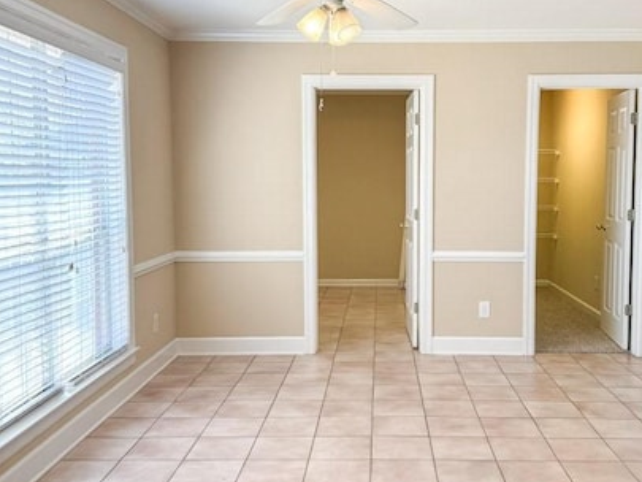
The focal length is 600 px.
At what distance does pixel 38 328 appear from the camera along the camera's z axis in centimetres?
292

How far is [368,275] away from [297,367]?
3.31 m

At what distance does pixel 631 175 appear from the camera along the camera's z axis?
434 cm

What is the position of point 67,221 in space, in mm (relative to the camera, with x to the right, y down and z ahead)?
(-1273, -103, 3160)

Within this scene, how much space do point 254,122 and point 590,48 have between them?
2579 millimetres

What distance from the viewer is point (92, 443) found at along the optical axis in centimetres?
325

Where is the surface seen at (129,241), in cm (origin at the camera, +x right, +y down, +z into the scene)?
(-118, 0, 385)

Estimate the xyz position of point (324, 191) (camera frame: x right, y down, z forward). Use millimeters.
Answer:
(53, -631, 7518)

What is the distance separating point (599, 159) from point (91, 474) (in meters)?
4.84

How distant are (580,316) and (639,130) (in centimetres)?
210

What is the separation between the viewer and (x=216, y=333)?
15.6 feet

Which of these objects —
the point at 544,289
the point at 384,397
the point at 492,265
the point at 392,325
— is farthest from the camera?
the point at 544,289

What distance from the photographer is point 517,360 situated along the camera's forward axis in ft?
14.4

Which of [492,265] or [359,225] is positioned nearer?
[492,265]

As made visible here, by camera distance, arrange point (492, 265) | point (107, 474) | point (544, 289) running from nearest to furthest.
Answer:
point (107, 474) < point (492, 265) < point (544, 289)

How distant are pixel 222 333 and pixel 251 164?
1.34 metres

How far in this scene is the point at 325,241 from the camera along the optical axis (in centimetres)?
759

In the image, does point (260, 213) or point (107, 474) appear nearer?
point (107, 474)

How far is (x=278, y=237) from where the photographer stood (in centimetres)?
464

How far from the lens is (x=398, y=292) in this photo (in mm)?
7197

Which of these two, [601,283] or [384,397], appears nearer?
[384,397]

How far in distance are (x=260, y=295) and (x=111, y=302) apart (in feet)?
4.24

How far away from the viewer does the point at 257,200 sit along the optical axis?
4.63 m
